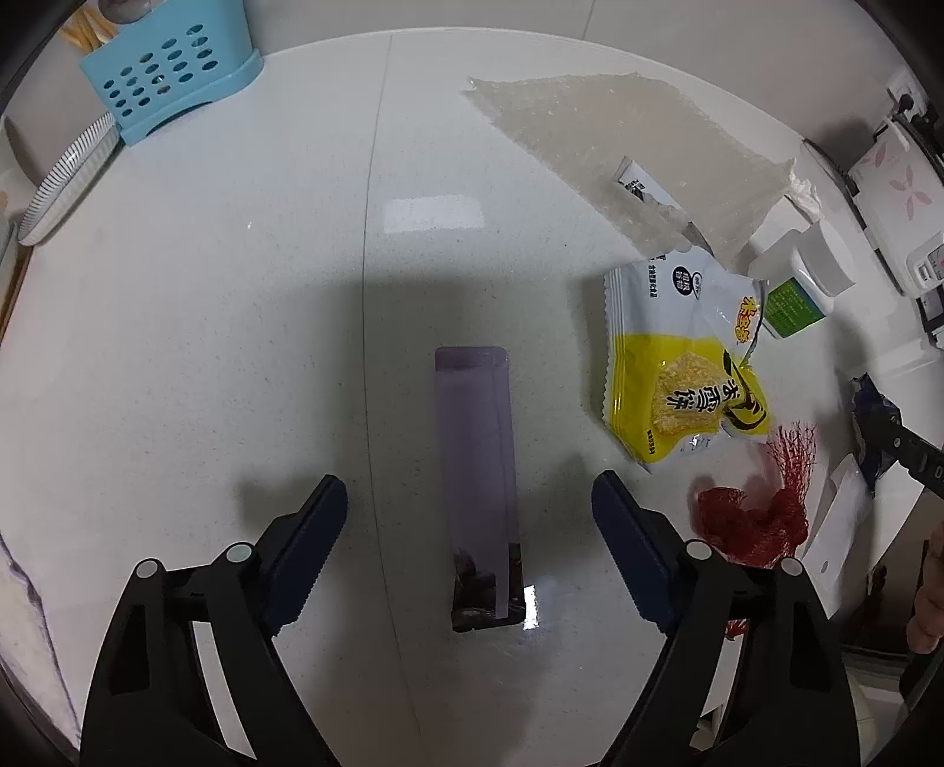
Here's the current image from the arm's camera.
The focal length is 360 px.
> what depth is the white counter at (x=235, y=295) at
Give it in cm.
13.6
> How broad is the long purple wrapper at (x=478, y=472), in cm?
2.7
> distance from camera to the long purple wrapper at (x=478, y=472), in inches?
4.9
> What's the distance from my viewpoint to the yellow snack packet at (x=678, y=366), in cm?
10.5
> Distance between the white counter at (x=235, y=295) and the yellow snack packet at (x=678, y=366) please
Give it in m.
0.180
